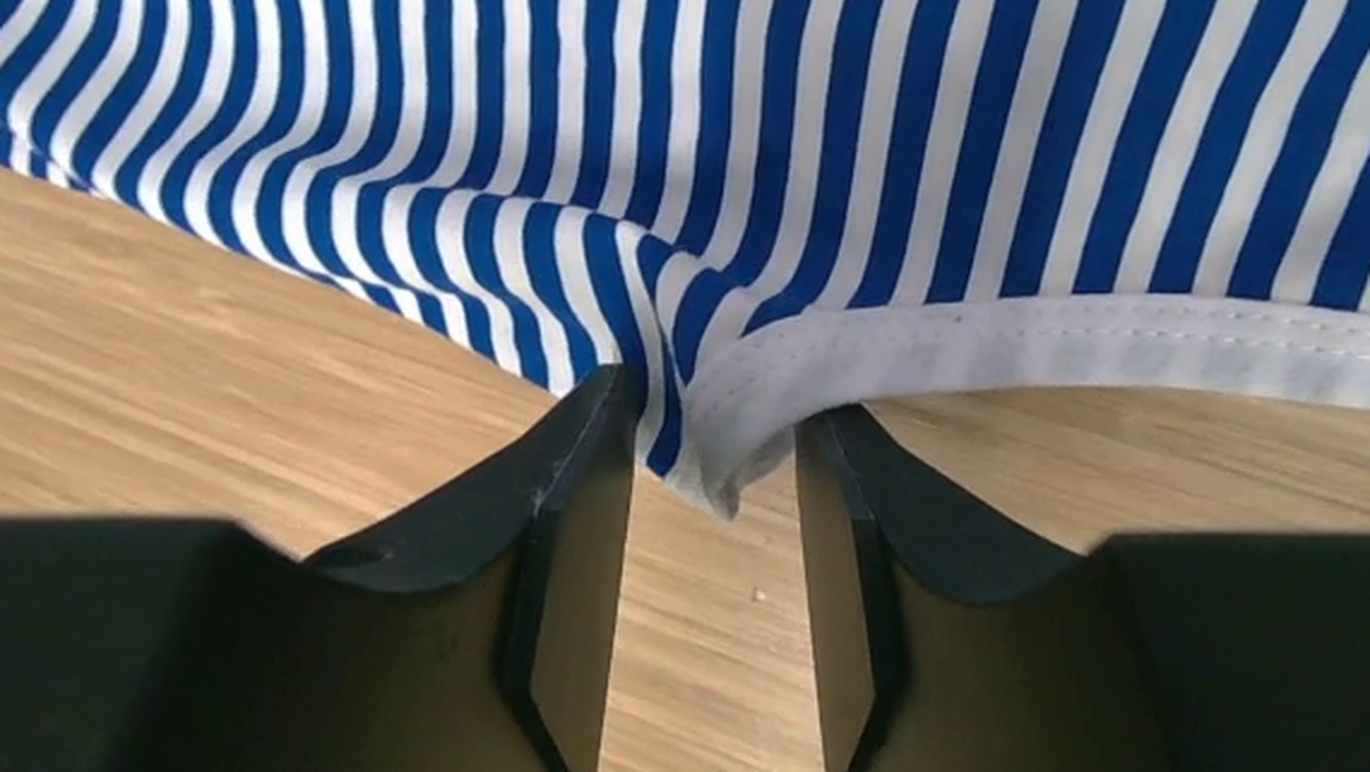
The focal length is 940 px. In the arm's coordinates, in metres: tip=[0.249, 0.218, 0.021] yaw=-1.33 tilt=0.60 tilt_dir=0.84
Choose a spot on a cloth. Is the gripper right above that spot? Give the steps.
Cloth: pixel (806, 56)
Where the gripper would land: (709, 386)
Offset right in the image ~ 0.010 m
Offset up in the image ~ 0.051 m
Image right, in the arm's axes = (cos(yaw), sin(yaw)) = (cos(-1.33), sin(-1.33)) = (0.238, -0.971)
Image up, in the arm's axes = (-sin(yaw), cos(yaw)) = (0.971, 0.238)
Move = offset right * image right + offset up * image up = 0.010 * (0.238, -0.971) + 0.051 * (0.971, 0.238) = (0.052, 0.002) m
New position = tip + move = (0.249, 0.218) + (0.052, 0.002) = (0.301, 0.220) m
Length of the move = sqrt(0.052**2 + 0.002**2) = 0.052 m
Lined up (within 0.02 m)? 0.052 >= 0.02, so no
